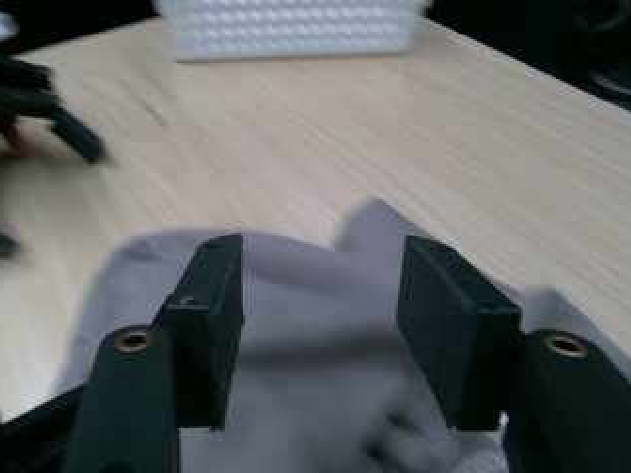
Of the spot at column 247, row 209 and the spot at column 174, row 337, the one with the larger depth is the spot at column 247, row 209.
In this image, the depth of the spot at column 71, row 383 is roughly 21 centimeters.
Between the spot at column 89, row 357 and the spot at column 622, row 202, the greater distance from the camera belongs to the spot at column 622, row 202.
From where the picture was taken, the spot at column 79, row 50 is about 42 centimeters away.
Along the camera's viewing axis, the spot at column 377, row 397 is 21 centimeters out.
